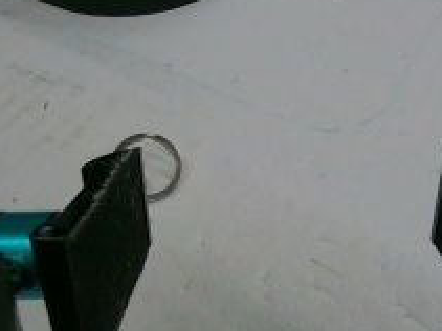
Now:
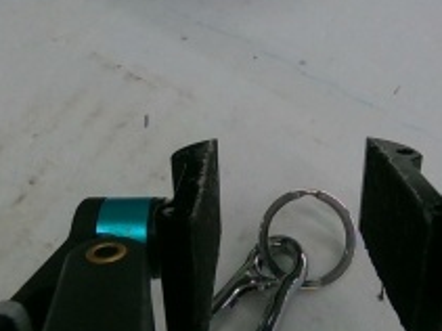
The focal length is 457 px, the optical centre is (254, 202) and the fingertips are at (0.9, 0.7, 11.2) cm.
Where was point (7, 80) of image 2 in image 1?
out of view
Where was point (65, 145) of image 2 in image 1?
out of view
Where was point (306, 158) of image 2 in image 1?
[161, 124]
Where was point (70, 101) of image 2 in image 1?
out of view
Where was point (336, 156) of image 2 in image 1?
[182, 122]
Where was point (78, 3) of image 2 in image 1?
[6, 33]
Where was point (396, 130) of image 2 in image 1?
[230, 104]
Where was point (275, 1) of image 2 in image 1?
[156, 27]
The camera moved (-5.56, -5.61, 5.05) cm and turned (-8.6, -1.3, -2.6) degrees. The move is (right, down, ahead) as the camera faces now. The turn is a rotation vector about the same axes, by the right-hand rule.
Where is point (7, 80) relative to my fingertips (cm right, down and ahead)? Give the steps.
In image 1: out of view, so can't triangulate
Depth by eye ~ 17.4 cm
Right of the camera = (x - centre x) * depth / focal length = (7 - 254) * 17.4 / 457 = -9.4 cm
Down from the camera = (y - centre y) * depth / focal length = (80 - 202) * 17.4 / 457 = -4.6 cm
Offset = (right, down, depth) - fingertips = (-9.4, -4.6, 17.4) - (0.9, 0.7, 11.2) = (-10.3, -5.3, 6.2) cm
If I closed now, would that point be between the fingertips? no
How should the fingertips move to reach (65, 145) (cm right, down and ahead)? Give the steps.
In image 1: out of view, so can't triangulate
Depth by eye ~ 15.9 cm
Right of the camera = (x - centre x) * depth / focal length = (65 - 254) * 15.9 / 457 = -6.6 cm
Down from the camera = (y - centre y) * depth / focal length = (145 - 202) * 15.9 / 457 = -2.0 cm
Offset = (right, down, depth) - fingertips = (-6.6, -2.0, 15.9) - (0.9, 0.7, 11.2) = (-7.5, -2.7, 4.7) cm
If I closed now, would that point be between the fingertips? no
